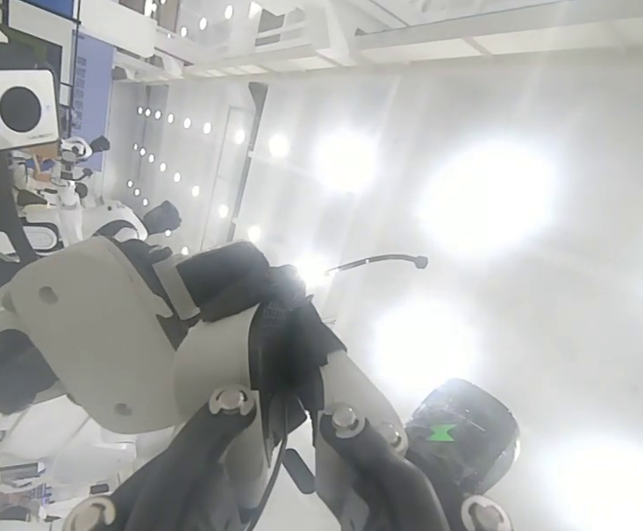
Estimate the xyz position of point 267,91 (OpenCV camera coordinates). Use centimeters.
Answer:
(-87.3, -264.0, 653.7)

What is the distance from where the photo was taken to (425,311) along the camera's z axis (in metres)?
4.374

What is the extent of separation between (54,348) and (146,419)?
0.044 m

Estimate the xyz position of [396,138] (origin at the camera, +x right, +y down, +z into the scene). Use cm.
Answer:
(85.0, -142.8, 491.0)

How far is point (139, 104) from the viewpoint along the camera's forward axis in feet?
22.210

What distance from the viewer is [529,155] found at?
12.511 feet

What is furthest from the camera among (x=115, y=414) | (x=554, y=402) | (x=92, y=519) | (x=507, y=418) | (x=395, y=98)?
(x=395, y=98)

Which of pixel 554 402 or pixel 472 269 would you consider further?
pixel 472 269

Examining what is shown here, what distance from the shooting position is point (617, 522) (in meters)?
3.028

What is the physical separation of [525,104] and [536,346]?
2191 millimetres

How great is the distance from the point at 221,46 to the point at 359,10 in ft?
7.522

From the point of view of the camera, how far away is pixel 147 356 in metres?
0.147

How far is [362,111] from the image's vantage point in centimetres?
529.0

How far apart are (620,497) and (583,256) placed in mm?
1940

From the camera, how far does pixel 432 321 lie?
430.2cm

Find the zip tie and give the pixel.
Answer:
(370, 261)

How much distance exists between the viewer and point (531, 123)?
3855mm

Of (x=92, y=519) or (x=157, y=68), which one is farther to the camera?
(x=157, y=68)
